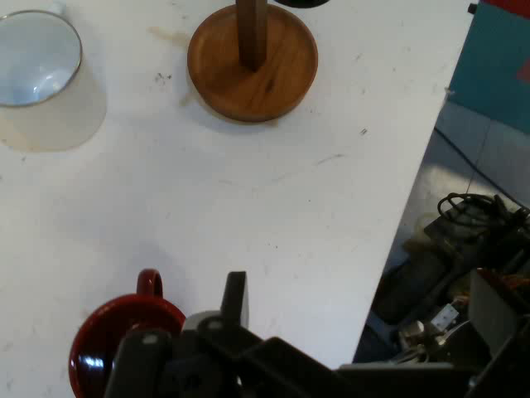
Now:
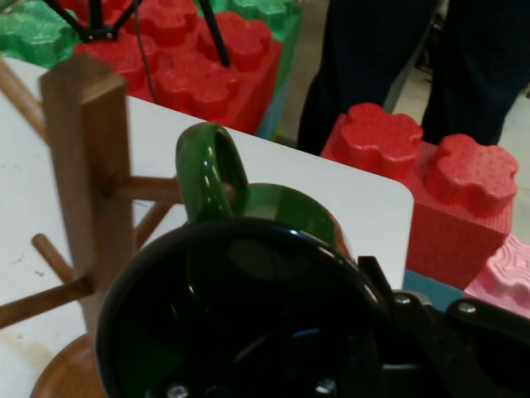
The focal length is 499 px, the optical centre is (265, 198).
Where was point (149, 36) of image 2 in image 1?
out of view
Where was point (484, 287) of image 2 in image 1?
out of view
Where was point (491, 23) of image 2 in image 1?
out of view
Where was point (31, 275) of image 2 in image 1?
out of view
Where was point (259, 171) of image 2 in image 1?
out of view
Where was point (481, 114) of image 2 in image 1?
out of view
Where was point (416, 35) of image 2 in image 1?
out of view
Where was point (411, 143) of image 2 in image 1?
out of view
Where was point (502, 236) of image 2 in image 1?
out of view
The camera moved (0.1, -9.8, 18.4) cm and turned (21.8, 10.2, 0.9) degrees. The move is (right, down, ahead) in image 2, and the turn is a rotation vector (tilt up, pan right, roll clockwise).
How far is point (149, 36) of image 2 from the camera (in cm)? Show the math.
In image 1: out of view, so can't triangulate
Estimated depth ≈ 86.6 cm
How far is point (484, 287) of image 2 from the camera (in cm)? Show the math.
In image 1: out of view, so can't triangulate
Estimated depth ≈ 84.5 cm
